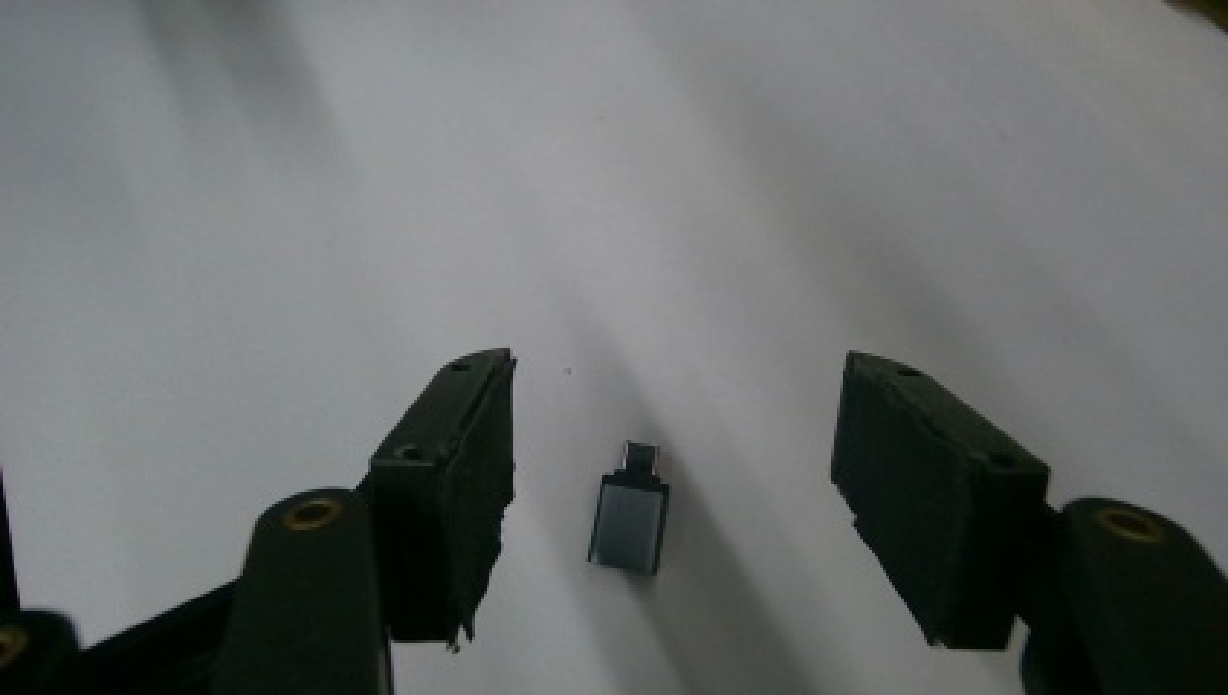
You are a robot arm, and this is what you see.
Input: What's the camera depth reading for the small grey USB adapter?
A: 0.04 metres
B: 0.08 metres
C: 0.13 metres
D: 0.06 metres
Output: C
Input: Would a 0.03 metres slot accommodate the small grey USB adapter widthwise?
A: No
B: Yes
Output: B
